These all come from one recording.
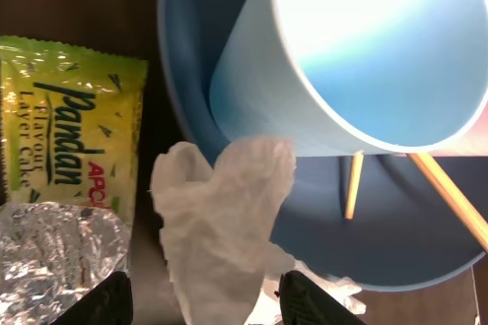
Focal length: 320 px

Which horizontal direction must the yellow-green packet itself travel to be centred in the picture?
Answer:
right
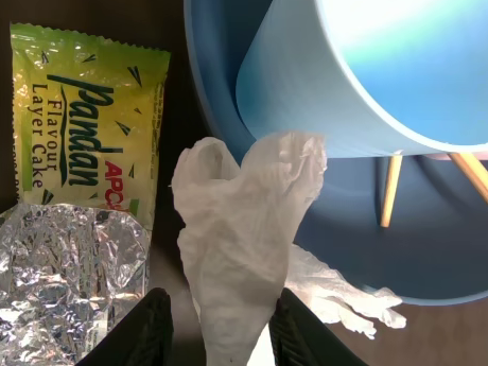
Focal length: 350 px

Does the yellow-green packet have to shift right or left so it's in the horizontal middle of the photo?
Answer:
right
